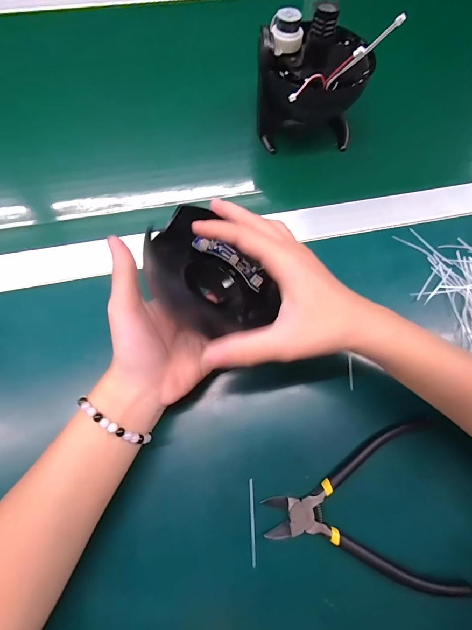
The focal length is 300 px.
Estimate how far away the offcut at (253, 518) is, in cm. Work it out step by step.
Endpoints: (251, 478), (254, 568)
Actual span ≈ 6.8 cm
Span in the image = √((254 − 251)² + (568 − 478)²) = 90 px
Distance from the camera = focal length × actual span / span in the image = 300 × 6.8 / 90 = 22.7 cm
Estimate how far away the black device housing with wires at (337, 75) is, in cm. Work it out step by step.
Endpoints: (338, 5), (338, 148)
Actual span ≈ 15.0 cm
Span in the image = 148 − 5 = 143 px
Distance from the camera = focal length × actual span / span in the image = 300 × 15.0 / 143 = 31.5 cm
